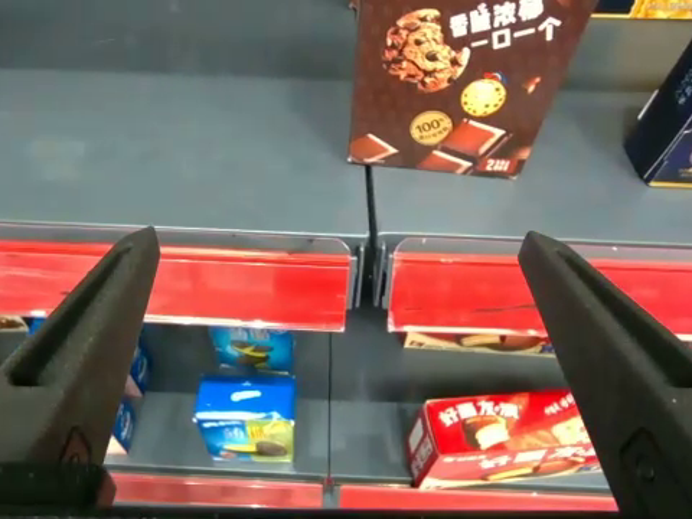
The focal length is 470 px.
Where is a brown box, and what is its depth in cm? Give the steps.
Pixel: (463, 80)
Opposite edges: (354, 83), (557, 89)
Size in the image = sqrt((557 - 354)**2 + (89 - 83)**2) = 203 px
Actual size ~ 8.7 cm
Distance = focal length * actual size / size in the image = 470 * 8.7 / 203 = 20.1 cm
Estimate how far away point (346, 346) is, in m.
0.633
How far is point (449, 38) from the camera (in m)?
0.193
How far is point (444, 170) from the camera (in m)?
0.243
